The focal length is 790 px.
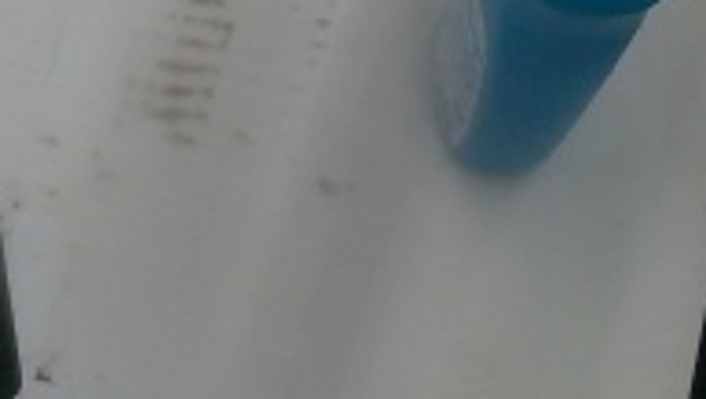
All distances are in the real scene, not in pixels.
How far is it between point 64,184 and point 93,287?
4.8 centimetres

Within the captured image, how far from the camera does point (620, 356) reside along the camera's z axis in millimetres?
325

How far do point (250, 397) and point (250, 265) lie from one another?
54 mm

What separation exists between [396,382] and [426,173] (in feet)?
0.29

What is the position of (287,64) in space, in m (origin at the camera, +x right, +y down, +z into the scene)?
(-0.030, -0.060, 0.352)

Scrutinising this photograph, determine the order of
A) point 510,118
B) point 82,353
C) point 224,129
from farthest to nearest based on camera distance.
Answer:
1. point 224,129
2. point 82,353
3. point 510,118

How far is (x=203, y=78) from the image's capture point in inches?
13.80

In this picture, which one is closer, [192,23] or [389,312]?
[389,312]

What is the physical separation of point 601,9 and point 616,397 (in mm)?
179

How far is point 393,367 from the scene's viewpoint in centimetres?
32.3

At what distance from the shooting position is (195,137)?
34.5cm

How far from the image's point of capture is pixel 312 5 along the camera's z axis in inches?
14.09

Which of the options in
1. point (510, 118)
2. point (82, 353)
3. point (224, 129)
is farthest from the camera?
point (224, 129)

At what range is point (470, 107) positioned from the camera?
0.955ft

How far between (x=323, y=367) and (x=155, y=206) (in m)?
0.10

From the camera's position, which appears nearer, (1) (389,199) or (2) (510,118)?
(2) (510,118)

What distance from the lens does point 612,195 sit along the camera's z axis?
33.9 centimetres

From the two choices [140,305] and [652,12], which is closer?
[140,305]

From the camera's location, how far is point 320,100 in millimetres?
348

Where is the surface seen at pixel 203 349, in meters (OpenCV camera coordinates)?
(-0.062, 0.062, 0.325)

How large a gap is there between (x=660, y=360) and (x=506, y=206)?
0.09 m

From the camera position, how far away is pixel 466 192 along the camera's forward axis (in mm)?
340

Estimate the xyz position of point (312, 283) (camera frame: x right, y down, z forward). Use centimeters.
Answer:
(-1.7, 3.5, 33.1)
